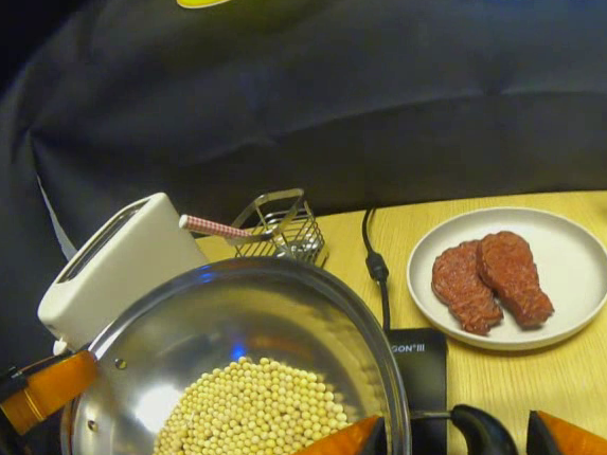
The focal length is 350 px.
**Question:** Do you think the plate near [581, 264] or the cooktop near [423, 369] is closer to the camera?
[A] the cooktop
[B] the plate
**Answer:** A

